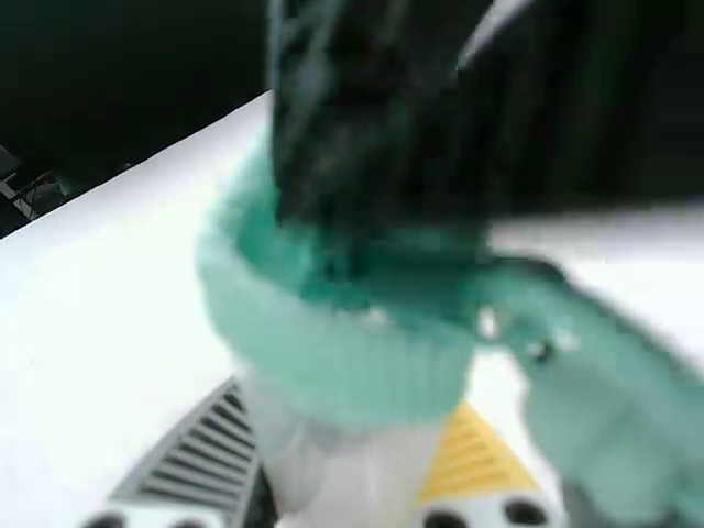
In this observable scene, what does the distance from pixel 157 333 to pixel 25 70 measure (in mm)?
290

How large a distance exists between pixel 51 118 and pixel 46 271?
0.175 metres

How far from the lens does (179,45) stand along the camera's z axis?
0.497 meters

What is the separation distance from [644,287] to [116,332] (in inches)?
13.18

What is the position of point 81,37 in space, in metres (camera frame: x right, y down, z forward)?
(-0.237, -0.194, 0.438)

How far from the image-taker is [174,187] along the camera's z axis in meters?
0.452

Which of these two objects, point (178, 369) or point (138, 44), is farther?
point (138, 44)

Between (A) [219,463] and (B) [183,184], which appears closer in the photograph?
(A) [219,463]

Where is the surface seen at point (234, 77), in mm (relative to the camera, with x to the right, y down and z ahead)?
(-128, -200, 550)

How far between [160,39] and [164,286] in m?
0.262

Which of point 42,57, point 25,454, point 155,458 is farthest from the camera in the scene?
point 42,57

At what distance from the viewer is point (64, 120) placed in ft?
1.662

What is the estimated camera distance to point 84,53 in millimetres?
451

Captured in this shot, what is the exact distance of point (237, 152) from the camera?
45.9cm

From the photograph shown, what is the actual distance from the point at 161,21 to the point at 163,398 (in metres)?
0.356

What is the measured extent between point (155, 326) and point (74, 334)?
6.9 cm

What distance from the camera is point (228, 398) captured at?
10.9cm

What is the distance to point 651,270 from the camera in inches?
10.52

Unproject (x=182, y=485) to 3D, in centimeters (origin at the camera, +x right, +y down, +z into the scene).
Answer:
(-2.8, 3.8, 8.4)

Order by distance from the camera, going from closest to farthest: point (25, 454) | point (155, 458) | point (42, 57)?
1. point (155, 458)
2. point (25, 454)
3. point (42, 57)

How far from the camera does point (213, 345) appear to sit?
31.8 cm

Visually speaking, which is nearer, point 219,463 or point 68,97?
point 219,463

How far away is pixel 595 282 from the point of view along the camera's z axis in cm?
27.3
